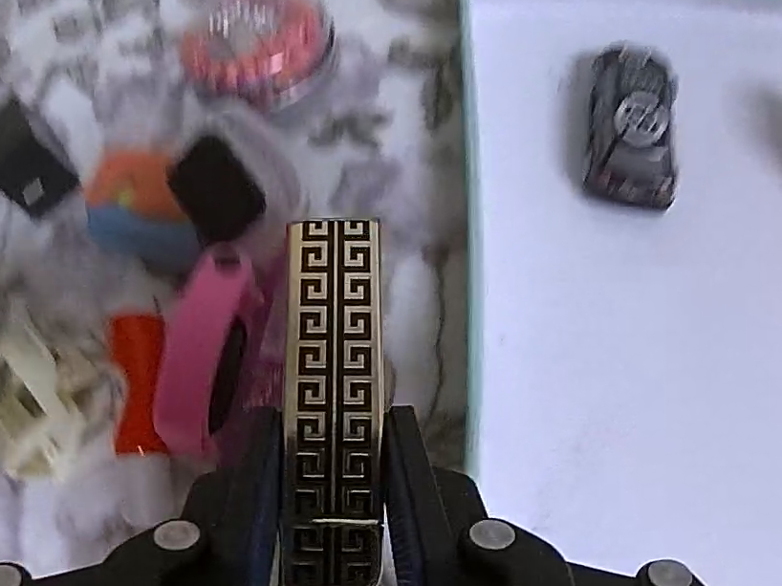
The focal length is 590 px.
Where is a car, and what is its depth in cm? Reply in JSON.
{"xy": [630, 145], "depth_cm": 17.2}
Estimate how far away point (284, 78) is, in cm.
23.3
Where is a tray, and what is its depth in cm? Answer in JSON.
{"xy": [699, 382], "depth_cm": 16.2}
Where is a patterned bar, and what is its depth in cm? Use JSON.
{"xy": [333, 374], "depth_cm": 11.7}
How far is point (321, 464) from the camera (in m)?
0.112
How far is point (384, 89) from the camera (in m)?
0.243
